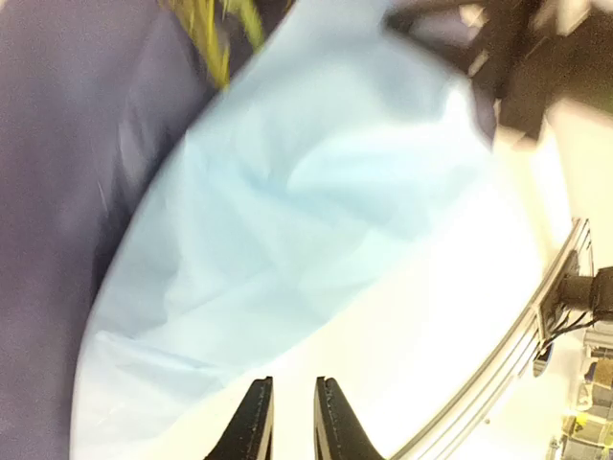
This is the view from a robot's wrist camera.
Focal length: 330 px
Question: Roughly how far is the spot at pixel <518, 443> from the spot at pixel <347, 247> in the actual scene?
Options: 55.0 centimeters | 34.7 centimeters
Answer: 55.0 centimeters

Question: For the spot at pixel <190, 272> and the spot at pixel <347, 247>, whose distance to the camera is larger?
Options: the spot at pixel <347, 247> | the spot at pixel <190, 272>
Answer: the spot at pixel <347, 247>

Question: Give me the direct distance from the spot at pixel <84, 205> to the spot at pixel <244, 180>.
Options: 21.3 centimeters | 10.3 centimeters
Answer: 10.3 centimeters

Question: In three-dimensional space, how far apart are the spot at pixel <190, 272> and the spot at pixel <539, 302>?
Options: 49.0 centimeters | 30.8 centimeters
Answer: 49.0 centimeters

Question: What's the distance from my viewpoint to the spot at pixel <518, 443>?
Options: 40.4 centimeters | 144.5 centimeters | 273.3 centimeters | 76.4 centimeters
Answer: 40.4 centimeters

